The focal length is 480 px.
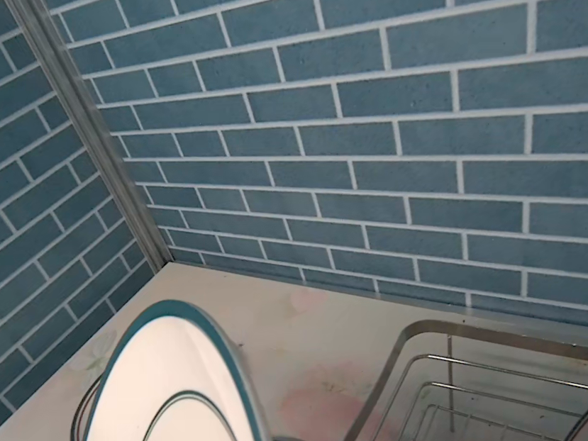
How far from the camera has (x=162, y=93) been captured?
690 mm

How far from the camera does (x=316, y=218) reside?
2.157 feet

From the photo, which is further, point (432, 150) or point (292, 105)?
point (292, 105)

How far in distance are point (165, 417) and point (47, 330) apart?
0.678m

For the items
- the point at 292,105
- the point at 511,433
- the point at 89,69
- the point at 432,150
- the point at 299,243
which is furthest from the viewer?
the point at 89,69

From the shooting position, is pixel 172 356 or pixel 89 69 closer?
pixel 172 356

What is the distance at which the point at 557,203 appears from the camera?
0.473 meters

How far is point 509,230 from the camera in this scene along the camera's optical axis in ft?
1.691

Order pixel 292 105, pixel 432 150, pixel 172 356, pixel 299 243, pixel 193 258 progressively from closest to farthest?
pixel 172 356
pixel 432 150
pixel 292 105
pixel 299 243
pixel 193 258

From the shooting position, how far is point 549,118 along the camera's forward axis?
1.449 ft

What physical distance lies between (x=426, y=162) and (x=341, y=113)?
0.342 ft

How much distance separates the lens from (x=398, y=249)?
610 mm

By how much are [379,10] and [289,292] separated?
35.7 cm

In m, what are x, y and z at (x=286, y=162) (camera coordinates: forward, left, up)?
(0.634, 0.009, 0.063)

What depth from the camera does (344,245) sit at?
0.655 meters

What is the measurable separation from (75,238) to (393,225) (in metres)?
0.514

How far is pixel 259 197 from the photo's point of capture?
69.5 centimetres

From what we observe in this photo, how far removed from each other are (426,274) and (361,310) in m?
0.092

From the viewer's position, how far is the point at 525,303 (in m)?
0.552

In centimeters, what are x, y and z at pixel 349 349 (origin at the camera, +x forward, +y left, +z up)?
(56.5, -6.8, -14.9)

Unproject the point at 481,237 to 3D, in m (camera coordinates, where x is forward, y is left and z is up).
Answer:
(0.536, -0.206, -0.022)

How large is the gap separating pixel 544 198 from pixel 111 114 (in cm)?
61.6

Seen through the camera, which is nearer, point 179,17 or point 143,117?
point 179,17
